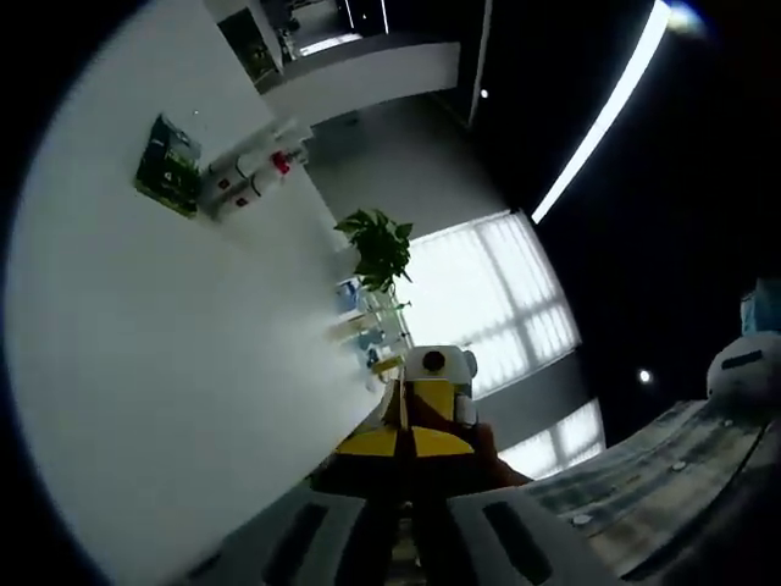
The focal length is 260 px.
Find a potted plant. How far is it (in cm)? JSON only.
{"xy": [381, 241], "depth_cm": 106.2}
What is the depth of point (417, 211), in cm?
261.6
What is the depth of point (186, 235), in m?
0.22
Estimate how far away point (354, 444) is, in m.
0.09
